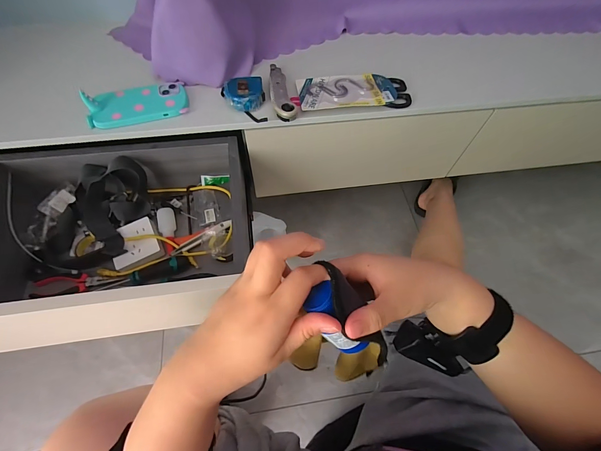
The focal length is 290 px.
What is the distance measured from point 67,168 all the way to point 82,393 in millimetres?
552

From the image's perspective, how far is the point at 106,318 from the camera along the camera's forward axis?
0.70 m

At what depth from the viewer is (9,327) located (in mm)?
551

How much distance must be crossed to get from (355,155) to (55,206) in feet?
2.35

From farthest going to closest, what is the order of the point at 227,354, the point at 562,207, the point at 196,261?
the point at 562,207
the point at 196,261
the point at 227,354

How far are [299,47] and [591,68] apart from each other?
0.92 m

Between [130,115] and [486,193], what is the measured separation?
128.2 centimetres

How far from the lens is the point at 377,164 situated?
84.4 cm

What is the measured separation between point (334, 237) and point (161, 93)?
25.38 inches

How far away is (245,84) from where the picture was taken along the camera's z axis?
1.687 ft

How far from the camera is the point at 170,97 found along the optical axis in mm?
521

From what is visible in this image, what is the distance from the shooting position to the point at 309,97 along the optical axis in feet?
1.75

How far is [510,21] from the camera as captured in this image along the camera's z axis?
67.4cm

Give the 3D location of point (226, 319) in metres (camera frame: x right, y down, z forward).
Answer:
(-0.055, 0.070, 0.218)

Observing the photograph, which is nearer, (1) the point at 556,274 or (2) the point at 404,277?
(2) the point at 404,277

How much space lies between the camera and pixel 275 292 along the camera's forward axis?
0.21 meters

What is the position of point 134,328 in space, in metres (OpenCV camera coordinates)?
(-0.422, 0.261, 0.745)

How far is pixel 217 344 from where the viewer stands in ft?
0.69

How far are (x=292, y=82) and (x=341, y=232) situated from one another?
534 mm

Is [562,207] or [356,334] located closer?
[356,334]

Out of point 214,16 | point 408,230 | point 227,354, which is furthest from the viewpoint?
point 408,230

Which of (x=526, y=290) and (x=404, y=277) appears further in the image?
(x=526, y=290)

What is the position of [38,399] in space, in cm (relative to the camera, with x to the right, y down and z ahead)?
(-62.3, 41.4, 69.8)
